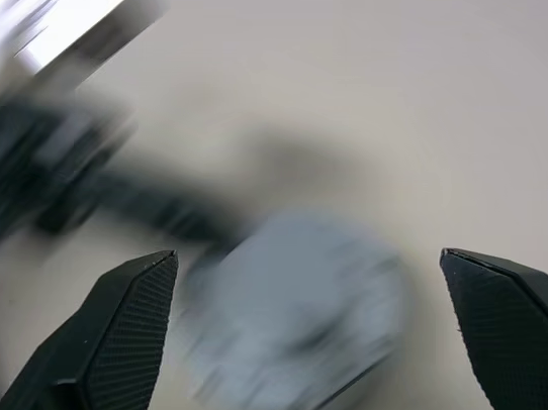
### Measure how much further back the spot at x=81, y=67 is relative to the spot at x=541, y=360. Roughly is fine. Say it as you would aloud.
eight centimetres

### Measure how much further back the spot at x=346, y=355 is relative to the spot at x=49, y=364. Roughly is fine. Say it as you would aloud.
nine centimetres

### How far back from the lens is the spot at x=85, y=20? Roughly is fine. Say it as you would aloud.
thirteen centimetres

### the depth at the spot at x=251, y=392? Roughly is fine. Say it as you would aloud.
fifteen centimetres

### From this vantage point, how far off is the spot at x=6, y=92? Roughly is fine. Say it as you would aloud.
thirteen centimetres

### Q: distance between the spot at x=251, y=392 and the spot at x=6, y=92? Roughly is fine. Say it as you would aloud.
fourteen centimetres

